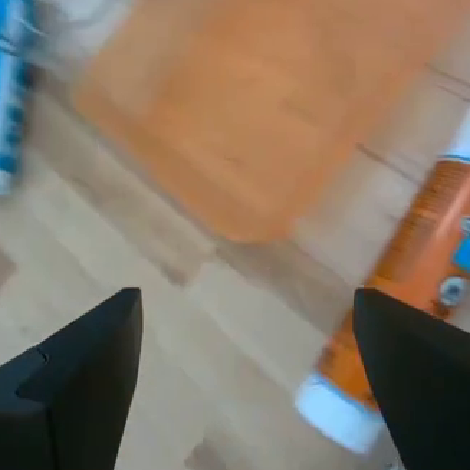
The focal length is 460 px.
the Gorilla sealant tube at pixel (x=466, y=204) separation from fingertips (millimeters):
180
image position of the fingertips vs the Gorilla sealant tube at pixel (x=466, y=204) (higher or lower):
lower
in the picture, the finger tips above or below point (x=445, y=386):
above
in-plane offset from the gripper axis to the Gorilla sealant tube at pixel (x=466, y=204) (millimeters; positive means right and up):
124, -21
